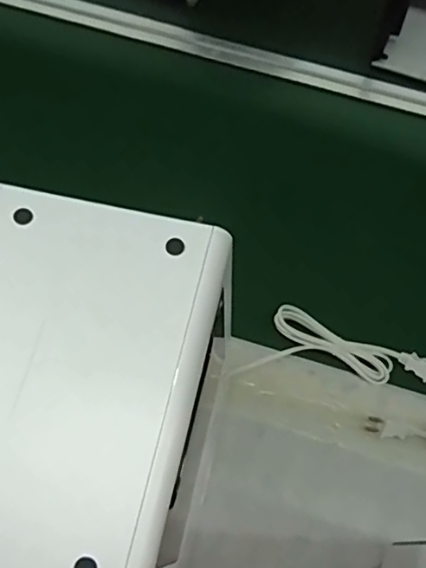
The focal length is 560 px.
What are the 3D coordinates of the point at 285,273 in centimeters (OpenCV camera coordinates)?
(9.0, -1.1, 69.5)

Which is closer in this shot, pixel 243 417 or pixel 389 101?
pixel 243 417

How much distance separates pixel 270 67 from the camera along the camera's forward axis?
2.818ft

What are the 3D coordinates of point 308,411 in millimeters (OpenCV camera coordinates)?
(107, 144, 611)

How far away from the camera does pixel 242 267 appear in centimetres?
69.5

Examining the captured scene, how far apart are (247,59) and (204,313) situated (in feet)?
2.166

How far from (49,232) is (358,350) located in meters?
0.422

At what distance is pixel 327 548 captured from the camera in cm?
54.7

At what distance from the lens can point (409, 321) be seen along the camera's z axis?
0.670m

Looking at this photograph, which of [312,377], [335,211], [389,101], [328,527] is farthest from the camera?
[389,101]

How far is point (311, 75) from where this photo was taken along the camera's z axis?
2.788 ft

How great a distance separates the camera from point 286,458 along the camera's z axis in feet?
1.947

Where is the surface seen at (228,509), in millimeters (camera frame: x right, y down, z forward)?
(16, 239, 571)

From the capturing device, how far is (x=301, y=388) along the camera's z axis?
0.621 metres

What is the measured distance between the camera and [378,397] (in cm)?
61.1

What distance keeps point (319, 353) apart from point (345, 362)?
1.20 inches

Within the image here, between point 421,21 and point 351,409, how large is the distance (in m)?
0.620

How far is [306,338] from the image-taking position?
63.7 centimetres

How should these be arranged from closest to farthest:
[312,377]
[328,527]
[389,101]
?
[328,527]
[312,377]
[389,101]

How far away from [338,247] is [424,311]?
13.1cm

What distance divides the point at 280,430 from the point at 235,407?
5.7cm

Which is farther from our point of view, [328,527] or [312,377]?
[312,377]
